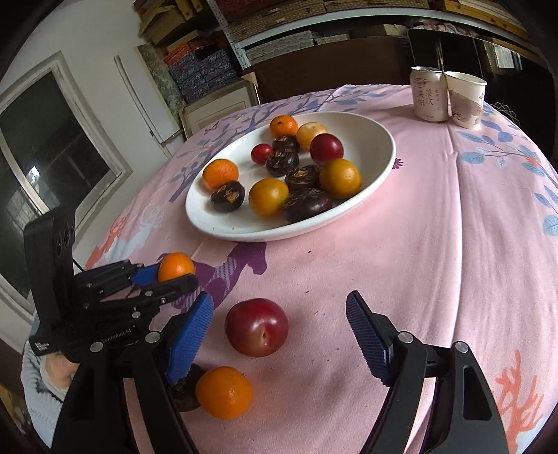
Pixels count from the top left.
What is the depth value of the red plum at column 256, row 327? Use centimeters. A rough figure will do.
~12 centimeters.
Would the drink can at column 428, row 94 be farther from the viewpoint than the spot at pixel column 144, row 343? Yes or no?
Yes.
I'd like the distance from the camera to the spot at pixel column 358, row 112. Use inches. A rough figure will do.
~13 inches.
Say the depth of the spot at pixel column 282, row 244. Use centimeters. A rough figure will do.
~20 centimeters.
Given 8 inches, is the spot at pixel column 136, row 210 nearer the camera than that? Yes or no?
No.
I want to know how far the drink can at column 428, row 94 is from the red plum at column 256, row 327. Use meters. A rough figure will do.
~0.37 meters.
